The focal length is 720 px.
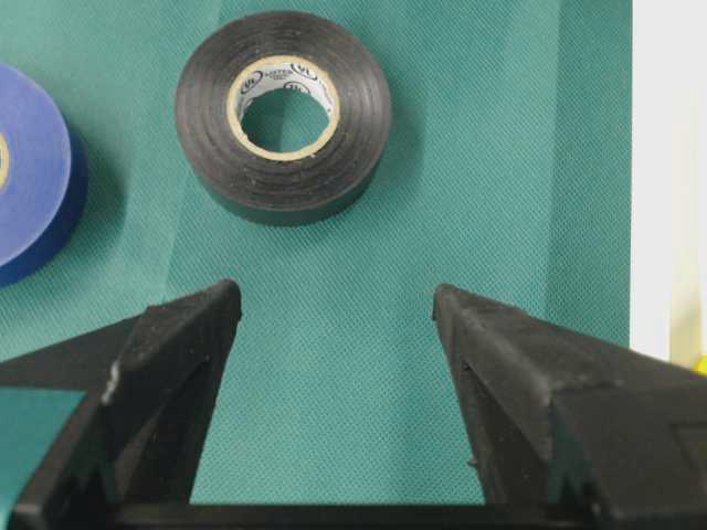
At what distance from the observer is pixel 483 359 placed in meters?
0.121

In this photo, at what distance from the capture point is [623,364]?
0.098 m

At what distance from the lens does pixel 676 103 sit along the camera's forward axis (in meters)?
0.258

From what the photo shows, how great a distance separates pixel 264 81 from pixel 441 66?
64 millimetres

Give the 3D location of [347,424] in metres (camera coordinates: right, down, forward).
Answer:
(-0.001, 0.048, 0.230)

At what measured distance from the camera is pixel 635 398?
86 mm

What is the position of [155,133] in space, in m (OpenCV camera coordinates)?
(-0.067, -0.049, 0.248)

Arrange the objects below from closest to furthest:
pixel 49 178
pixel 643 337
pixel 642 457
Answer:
pixel 642 457 < pixel 643 337 < pixel 49 178

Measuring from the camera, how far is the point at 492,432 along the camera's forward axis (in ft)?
0.408

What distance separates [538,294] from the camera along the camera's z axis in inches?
9.52

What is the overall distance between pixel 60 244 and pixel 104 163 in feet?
0.104

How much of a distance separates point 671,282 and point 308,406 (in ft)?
0.424

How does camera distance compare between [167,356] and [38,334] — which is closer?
[167,356]

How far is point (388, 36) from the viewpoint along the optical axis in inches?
10.25

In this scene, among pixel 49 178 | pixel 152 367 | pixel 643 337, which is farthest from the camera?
pixel 49 178

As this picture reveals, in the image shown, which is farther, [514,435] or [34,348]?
[34,348]

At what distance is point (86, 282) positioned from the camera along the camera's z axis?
9.23 inches

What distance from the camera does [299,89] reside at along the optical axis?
252mm

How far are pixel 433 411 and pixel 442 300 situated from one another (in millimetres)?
92

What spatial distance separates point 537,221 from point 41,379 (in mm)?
190

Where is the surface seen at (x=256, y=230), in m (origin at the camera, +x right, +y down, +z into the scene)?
(-0.031, -0.015, 0.242)
